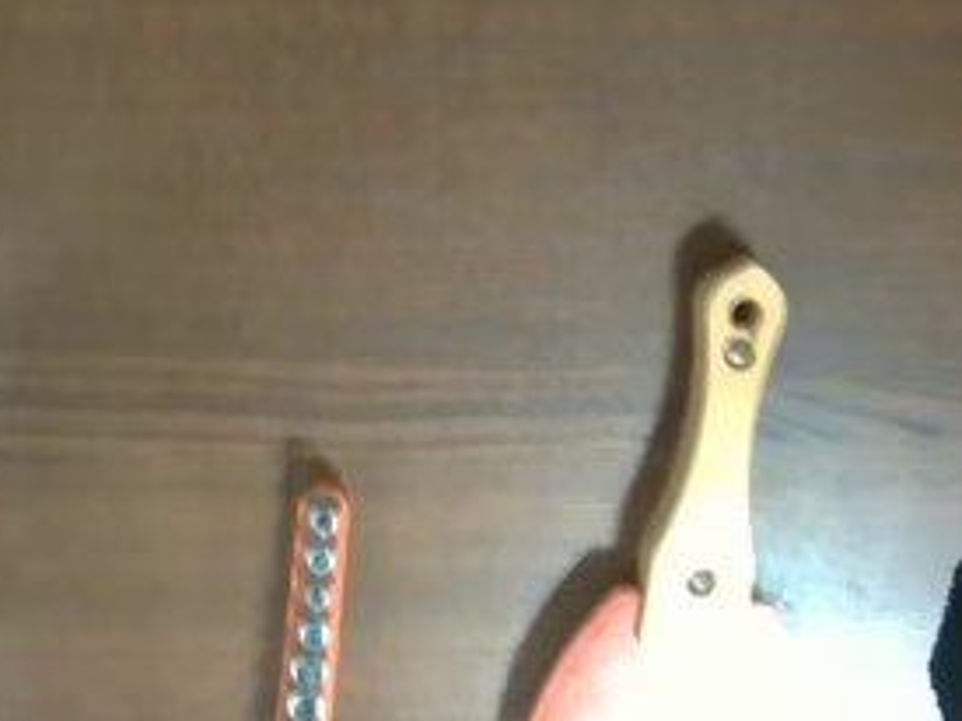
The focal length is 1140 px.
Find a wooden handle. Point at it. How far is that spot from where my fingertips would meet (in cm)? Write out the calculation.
Where the fingertips would meet: at (382, 615), depth ≈ 9.5 cm
Wooden handle: at (694, 551), depth ≈ 36.1 cm
Forward = object depth - fingertip depth = 36.1 - 9.5 = 26.6 cm
Right of the fingertips ≈ 9.9 cm
Down from the fingertips ≈ 7.8 cm
Distance = sqrt(forward^2 + right^2 + down^2) = sqrt(26.6^2 + 9.9^2 + 7.8^2) = 29.4 cm
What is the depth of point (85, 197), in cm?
35.4
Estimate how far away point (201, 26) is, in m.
0.349
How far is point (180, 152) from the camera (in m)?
0.353
